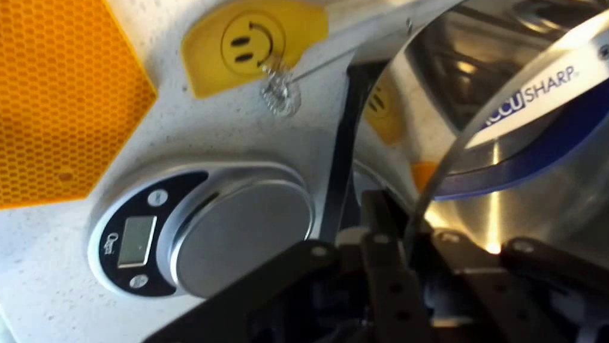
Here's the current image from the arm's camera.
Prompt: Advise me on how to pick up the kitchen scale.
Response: Lift it by its base, keeping it level.

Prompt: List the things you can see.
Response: There is a digital scale, an orange honeycomb-patterned mat, a yellow spatula with a smiley face, a small clear object, shiny metal items, a white strip with lettering and part of a black gripper.

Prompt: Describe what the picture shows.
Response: A black gripper reaches over a speckled light countertop holding a round digital scale, a smiley-face spatula, an orange patterned mat and some shiny metal kitchenware.

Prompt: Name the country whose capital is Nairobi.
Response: Nairobi is the capital of Kenya.

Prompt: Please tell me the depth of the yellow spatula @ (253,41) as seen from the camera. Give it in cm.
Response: Roughly 32.0 cm from the viewpoint.

